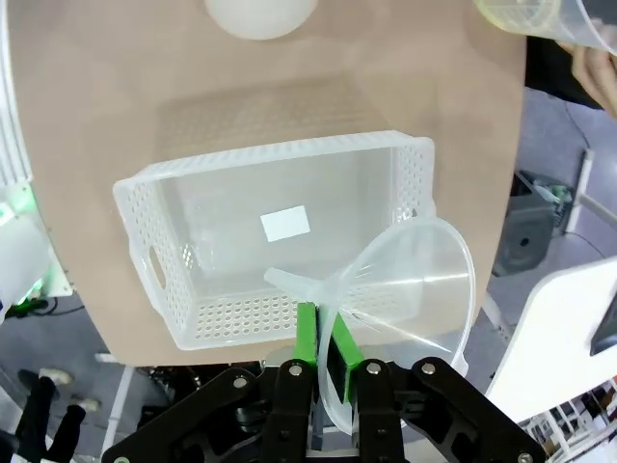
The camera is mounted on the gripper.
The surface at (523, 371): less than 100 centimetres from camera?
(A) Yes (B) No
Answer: A
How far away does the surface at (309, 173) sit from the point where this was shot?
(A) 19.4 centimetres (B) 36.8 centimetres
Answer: B
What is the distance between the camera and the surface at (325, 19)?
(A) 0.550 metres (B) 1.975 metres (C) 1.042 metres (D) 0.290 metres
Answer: D
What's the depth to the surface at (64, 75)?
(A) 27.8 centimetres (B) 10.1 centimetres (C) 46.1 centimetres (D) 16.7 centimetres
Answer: A
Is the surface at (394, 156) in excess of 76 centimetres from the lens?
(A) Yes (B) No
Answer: B
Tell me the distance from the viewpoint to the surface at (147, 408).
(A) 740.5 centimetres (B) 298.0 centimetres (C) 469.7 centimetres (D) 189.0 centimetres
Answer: D
